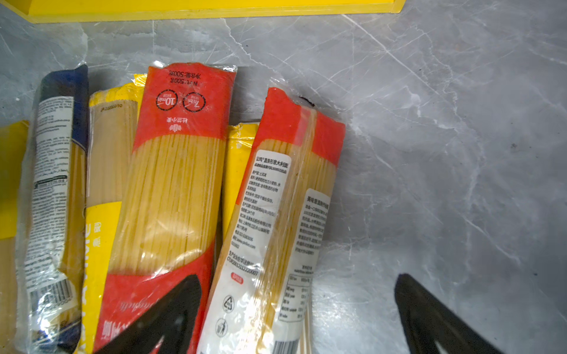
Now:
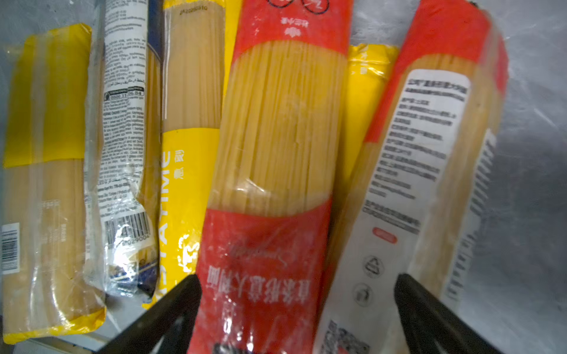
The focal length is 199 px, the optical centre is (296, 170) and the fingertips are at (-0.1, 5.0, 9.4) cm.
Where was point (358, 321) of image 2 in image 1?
[216, 349]
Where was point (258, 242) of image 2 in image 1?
[142, 296]
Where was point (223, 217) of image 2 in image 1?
[117, 280]
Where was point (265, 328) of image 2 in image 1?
out of view
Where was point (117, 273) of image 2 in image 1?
[39, 337]
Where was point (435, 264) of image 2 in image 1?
[269, 296]
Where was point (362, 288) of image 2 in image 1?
[221, 322]
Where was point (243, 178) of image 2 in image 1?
[135, 245]
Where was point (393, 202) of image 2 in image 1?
[242, 252]
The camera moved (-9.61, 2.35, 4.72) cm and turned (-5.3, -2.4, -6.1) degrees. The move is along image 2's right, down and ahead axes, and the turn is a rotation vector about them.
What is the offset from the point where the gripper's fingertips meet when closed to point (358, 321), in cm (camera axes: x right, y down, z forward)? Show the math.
In image 1: (216, 349)
Lens distortion: small
Corrected for the turn = (216, 349) rotated by (5.3, 2.4, 6.1) degrees = (215, 308)
Parallax in x = 215 - 358 = -143 px
Pixels from centre = 215 - 296 = -81 px
Depth = (focal length * move right - pixels from centre * move ahead) / parallax = (199 * (-9.61) - (-81) * 4.72) / (-143) = (-1912.39 - (-382.32)) / (-143) = -1530.07 / (-143) = 10.7 cm
Right of the camera: about 3.3 cm
Down from the camera: about 7.7 cm
From the fingertips = (right, down, depth) - fingertips = (3.3, 7.7, 10.7) - (-0.1, 5.0, 9.4) = (3.4, 2.7, 1.3) cm
Between the fingers? no
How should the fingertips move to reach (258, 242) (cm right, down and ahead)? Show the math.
In image 1: (142, 296)
Lens distortion: small
Corrected for the turn = (142, 296) rotated by (5.3, 2.4, 6.1) degrees = (151, 253)
Parallax in x = 151 - 258 = -107 px
Pixels from centre = 151 - 296 = -145 px
Depth = (focal length * move right - pixels from centre * move ahead) / parallax = (199 * (-9.61) - (-145) * 4.72) / (-107) = (-1912.39 - (-684.4)) / (-107) = -1227.99 / (-107) = 11.5 cm
Right of the camera: about -2.2 cm
Down from the camera: about 3.9 cm
From the fingertips = (right, down, depth) - fingertips = (-2.2, 3.9, 11.5) - (-0.1, 5.0, 9.4) = (-2.1, -1.1, 2.1) cm
Between the fingers? no
